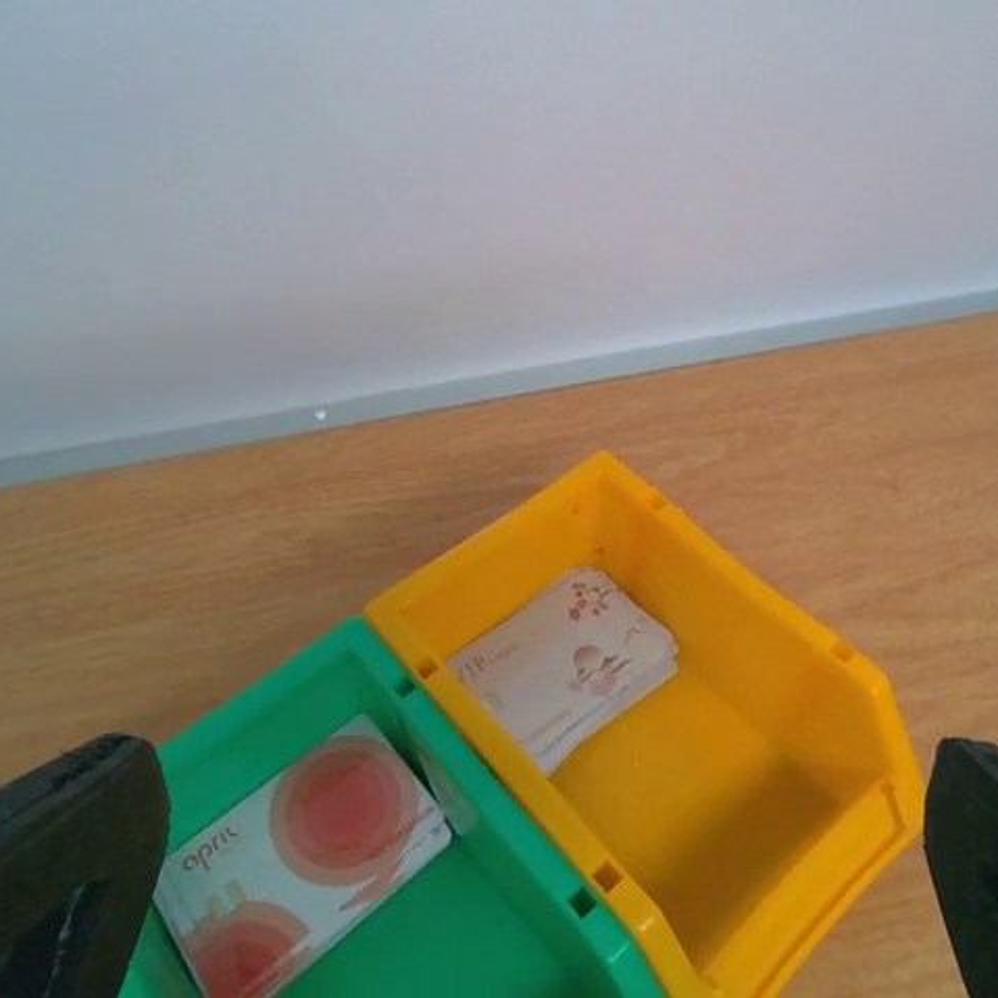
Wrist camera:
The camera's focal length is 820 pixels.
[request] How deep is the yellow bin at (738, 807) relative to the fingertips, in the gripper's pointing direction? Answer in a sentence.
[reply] The along-axis distance from the fingertips to the yellow bin at (738, 807) works out to 16.7 centimetres.
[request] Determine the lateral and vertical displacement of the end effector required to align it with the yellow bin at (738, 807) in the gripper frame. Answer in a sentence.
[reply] Getting the TCP in line with the yellow bin at (738, 807) takes 7.6 centimetres to the right and 18.1 centimetres down.
